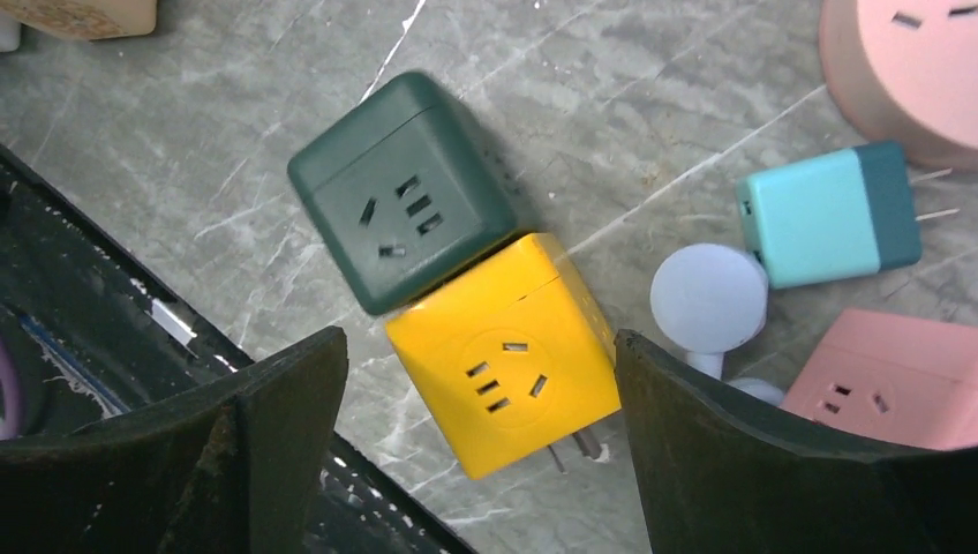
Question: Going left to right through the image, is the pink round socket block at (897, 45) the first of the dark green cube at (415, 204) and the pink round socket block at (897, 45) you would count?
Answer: No

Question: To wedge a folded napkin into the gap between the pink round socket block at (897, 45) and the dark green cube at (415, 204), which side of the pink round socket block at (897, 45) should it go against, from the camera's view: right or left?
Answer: Left

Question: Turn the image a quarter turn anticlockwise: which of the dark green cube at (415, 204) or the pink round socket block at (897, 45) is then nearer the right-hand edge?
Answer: The dark green cube

